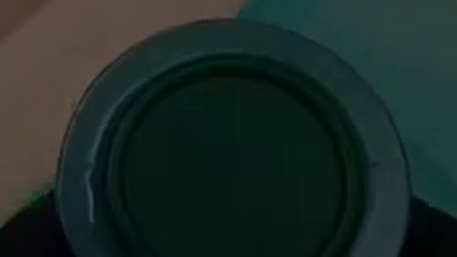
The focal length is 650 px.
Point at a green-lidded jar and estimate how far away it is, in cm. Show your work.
Pixel: (231, 179)
Edge pixels: (66, 142), (400, 243)
Apparent span = √((400 - 66)² + (243 - 142)²) = 349 px
True span ≈ 4.0 cm
Depth = focal length · true span / apparent span = 650 · 4.0 / 349 = 7.4 cm
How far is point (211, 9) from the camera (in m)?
0.251
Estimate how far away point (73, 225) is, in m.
0.077
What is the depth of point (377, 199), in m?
0.074
